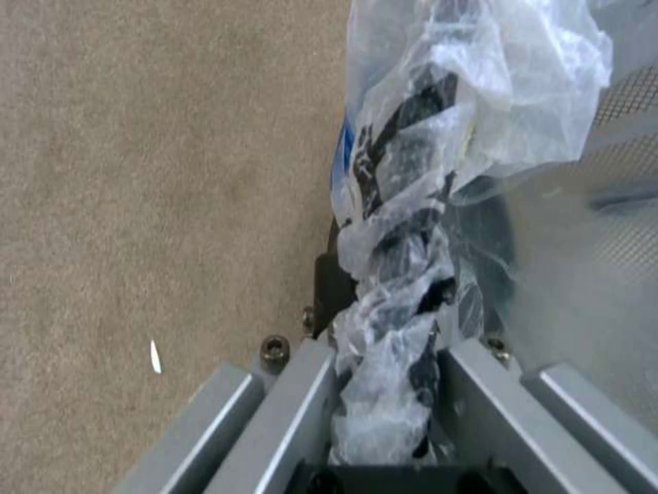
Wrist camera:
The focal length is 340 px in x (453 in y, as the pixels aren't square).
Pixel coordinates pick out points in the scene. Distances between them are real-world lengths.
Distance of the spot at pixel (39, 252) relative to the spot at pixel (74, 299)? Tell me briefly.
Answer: Roughly 2.0 in.
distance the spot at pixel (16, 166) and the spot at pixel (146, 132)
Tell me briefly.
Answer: Around 5.1 in, point to point.
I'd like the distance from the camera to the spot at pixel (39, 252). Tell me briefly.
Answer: Somewhere near 13.5 in.
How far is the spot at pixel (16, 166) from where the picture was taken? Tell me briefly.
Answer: Estimated at 13.6 in.
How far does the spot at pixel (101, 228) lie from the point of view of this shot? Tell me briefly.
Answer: Roughly 14.1 in from the viewpoint.
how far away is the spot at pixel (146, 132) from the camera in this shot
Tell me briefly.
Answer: I'd say 14.8 in.
